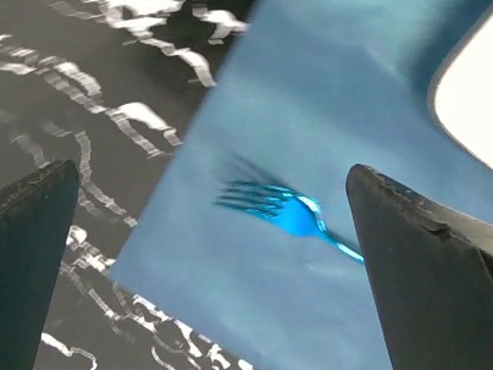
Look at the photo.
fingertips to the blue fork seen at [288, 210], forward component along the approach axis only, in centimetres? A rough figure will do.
Around 5cm
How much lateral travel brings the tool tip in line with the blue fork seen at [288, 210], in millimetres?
Right 39mm
